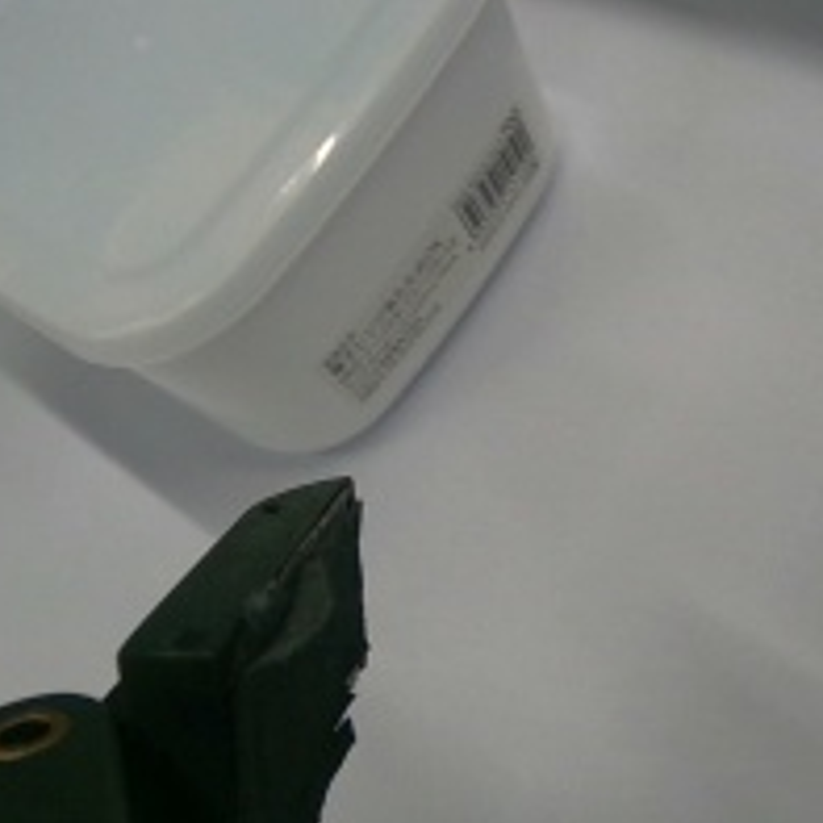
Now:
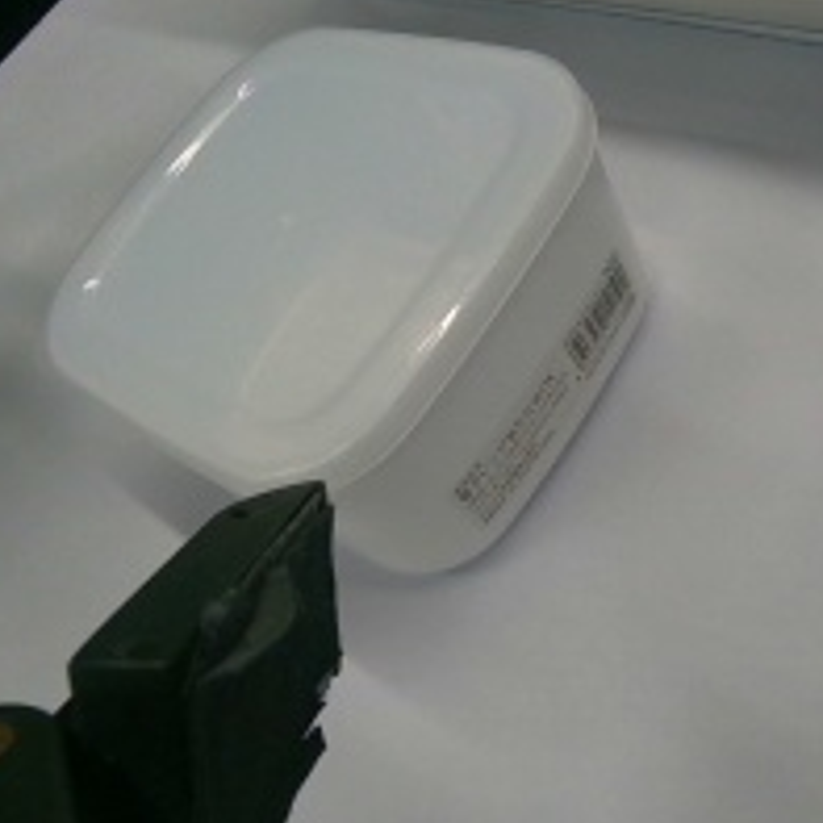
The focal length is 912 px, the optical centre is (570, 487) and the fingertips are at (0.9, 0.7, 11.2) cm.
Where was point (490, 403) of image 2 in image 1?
[366, 266]
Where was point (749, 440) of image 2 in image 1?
[661, 326]
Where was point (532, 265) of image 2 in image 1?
[416, 110]
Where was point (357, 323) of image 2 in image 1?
[211, 164]
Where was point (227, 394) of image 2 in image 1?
[65, 239]
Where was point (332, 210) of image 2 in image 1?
[187, 34]
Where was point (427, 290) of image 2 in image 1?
[292, 131]
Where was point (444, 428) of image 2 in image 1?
[312, 290]
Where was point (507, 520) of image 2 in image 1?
[388, 400]
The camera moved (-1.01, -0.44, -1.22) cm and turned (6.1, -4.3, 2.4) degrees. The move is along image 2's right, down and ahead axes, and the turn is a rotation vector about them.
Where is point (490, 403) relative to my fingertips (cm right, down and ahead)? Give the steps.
Same point in image 1: (366, 266)
Lens distortion: small
Corrected for the turn = (366, 266) rotated by (-6.1, 4.3, -2.4) degrees = (433, 376)
Parallax in x = 433 - 490 = -57 px
Pixels from centre = 433 - 570 = -137 px
Depth = (focal length * move right - pixels from centre * move ahead) / parallax = (912 * (-1.01) - (-137) * (-1.22)) / (-57) = (-921.12 - 167.14) / (-57) = -1088.26 / (-57) = 19.1 cm
Right of the camera = (x - centre x) * depth / focal length = (490 - 570) * 19.1 / 912 = -1.7 cm
Down from the camera = (y - centre y) * depth / focal length = (403 - 487) * 19.1 / 912 = -1.8 cm
Offset = (right, down, depth) - fingertips = (-1.7, -1.8, 19.1) - (0.9, 0.7, 11.2) = (-2.6, -2.5, 7.9) cm
Between the fingers? no
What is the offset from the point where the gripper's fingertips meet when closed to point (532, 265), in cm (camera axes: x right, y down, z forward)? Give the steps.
Same point in image 1: (416, 110)
Lens distortion: small
Corrected for the turn = (416, 110) rotated by (-6.1, 4.3, -2.4) degrees = (477, 227)
Parallax in x = 477 - 532 = -55 px
Pixels from centre = 477 - 570 = -93 px
Depth = (focal length * move right - pixels from centre * move ahead) / parallax = (912 * (-1.01) - (-93) * (-1.22)) / (-55) = (-921.12 - 113.46) / (-55) = -1034.58 / (-55) = 18.8 cm
Right of the camera = (x - centre x) * depth / focal length = (532 - 570) * 18.8 / 912 = -0.8 cm
Down from the camera = (y - centre y) * depth / focal length = (265 - 487) * 18.8 / 912 = -4.6 cm
Offset = (right, down, depth) - fingertips = (-0.8, -4.6, 18.8) - (0.9, 0.7, 11.2) = (-1.7, -5.3, 7.6) cm
Between the fingers? no
